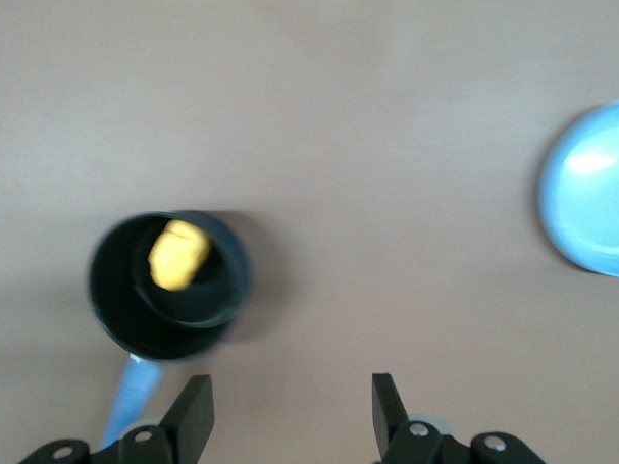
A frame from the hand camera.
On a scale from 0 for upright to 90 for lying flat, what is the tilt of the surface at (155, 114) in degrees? 90 degrees
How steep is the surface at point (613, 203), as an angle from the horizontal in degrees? 1 degree
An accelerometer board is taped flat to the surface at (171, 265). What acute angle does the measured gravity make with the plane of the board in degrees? 72 degrees
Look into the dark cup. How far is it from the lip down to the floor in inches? 3.0 inches
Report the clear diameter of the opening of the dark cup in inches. 6.1 inches
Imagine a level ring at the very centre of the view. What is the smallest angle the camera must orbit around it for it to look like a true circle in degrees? 10 degrees
